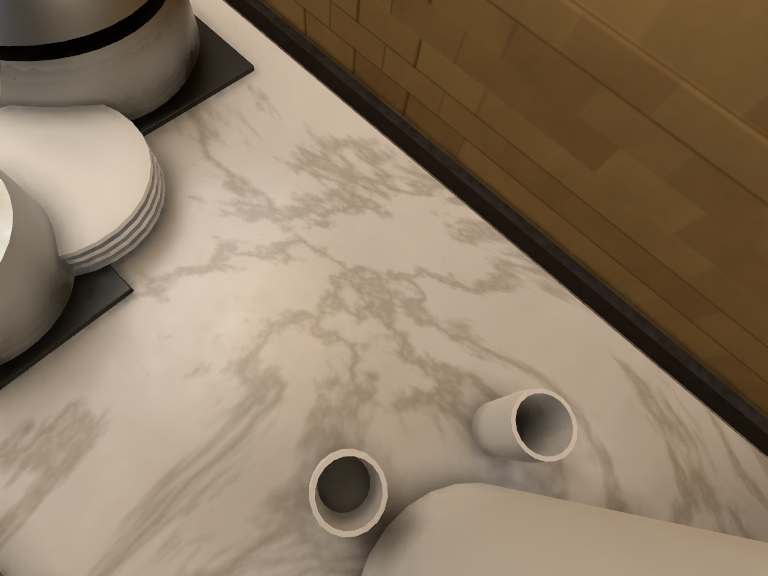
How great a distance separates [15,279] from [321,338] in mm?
347

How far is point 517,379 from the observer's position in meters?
0.602

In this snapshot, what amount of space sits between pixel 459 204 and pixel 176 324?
47.1 cm

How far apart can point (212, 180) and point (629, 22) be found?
103.6 centimetres

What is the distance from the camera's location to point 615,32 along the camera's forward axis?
1031mm

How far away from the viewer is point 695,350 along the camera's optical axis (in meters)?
1.532

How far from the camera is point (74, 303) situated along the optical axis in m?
0.549

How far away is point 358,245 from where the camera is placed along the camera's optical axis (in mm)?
646

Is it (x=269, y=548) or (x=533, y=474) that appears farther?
(x=533, y=474)

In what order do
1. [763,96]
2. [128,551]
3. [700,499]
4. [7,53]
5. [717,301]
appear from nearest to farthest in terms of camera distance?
[128,551] < [7,53] < [700,499] < [763,96] < [717,301]

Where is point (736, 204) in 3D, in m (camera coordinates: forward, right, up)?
(1.102, 0.935, 0.221)

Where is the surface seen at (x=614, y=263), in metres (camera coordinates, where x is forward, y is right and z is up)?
(1.522, 0.844, 0.090)

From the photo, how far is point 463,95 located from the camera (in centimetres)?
148.8

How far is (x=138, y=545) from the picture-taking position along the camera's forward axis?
1.550ft

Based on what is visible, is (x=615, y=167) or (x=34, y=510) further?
(x=615, y=167)

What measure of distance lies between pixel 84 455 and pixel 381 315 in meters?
0.405

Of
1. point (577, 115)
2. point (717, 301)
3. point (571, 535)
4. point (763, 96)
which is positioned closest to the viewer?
point (571, 535)

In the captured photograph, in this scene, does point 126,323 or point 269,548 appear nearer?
point 269,548

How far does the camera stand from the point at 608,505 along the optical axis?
21.86 inches

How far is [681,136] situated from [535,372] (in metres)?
0.896

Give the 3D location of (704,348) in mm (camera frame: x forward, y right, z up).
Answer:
(1496, 1154, -218)

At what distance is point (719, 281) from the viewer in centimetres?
128.2

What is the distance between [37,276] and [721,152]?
1.408 m
